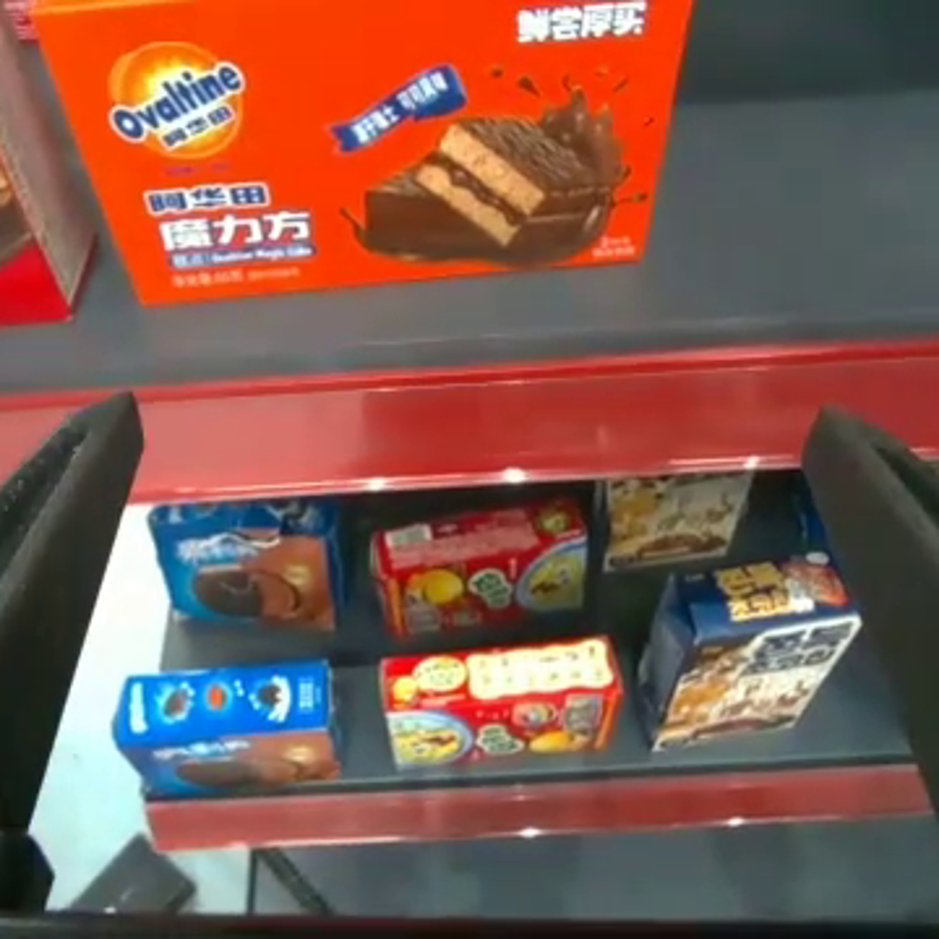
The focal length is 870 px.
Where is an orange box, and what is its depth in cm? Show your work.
Position in the image: (337, 144)
Edge pixels: (82, 152), (661, 152)
Apparent span = 661 − 82 = 579 px
True span ≈ 16.3 cm
Depth = focal length × true span / apparent span = 870 × 16.3 / 579 = 24.5 cm
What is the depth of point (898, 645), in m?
0.102
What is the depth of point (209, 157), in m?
0.238
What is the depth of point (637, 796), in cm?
58.3
